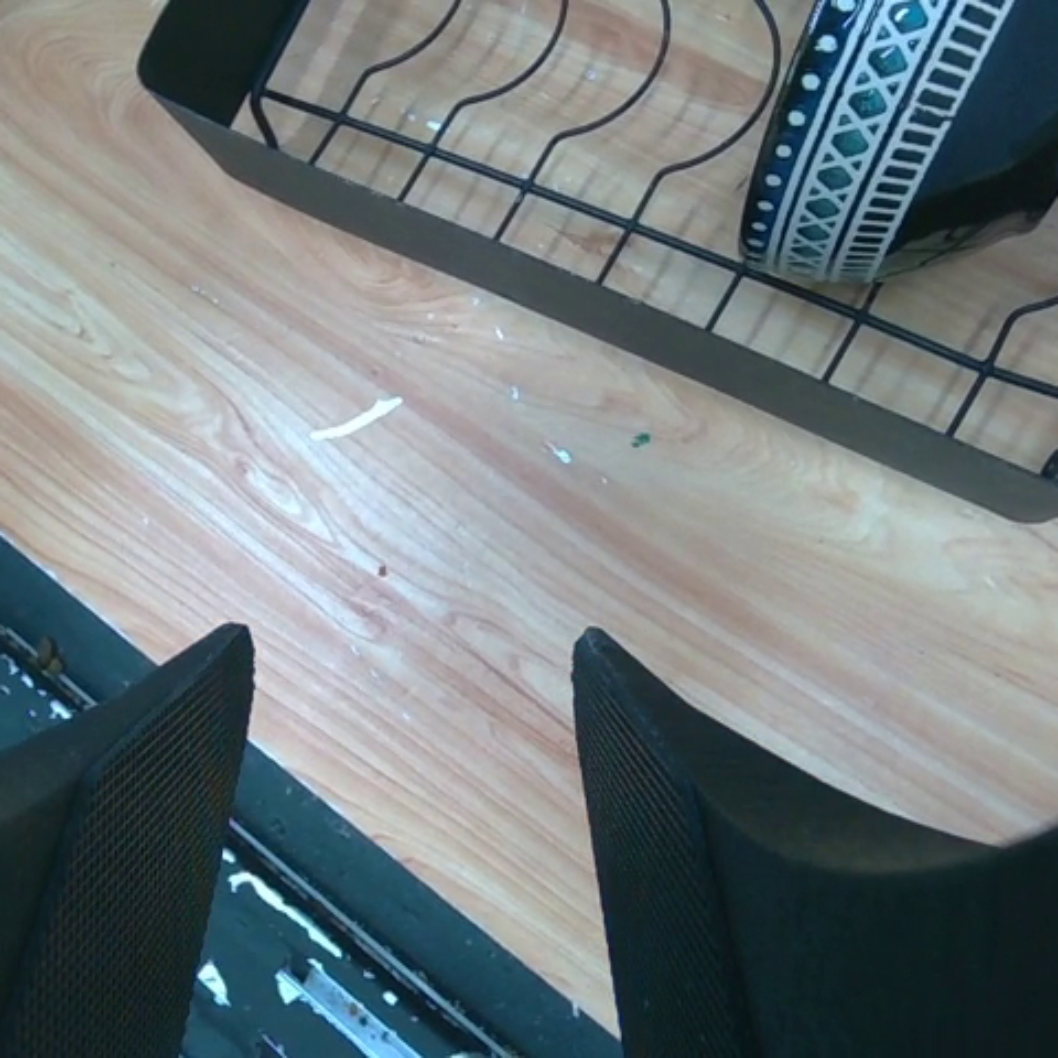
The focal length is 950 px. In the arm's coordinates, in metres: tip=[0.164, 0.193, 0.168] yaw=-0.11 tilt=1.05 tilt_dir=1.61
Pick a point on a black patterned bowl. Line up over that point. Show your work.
Black patterned bowl: at (946, 104)
Going straight down, the gripper lands at: (559, 663)
Offset right in the picture ≈ 0.096 m
Offset up in the picture ≈ 0.108 m
Picture right, in the arm's axes = (cos(yaw), sin(yaw)) = (cos(-0.11), sin(-0.11)) = (0.994, -0.110)
Picture up, in the arm's axes = (-sin(yaw), cos(yaw)) = (0.110, 0.994)
Move = offset right × picture right + offset up × picture up = 0.096 × (0.994, -0.110) + 0.108 × (0.110, 0.994) = (0.107, 0.097) m
New position = tip + move = (0.164, 0.193) + (0.107, 0.097) = (0.271, 0.290) m
Length of the move = √(0.107² + 0.097²) = 0.144 m
Already lined up (within 0.02 m)? 0.144 ≥ 0.02, so no
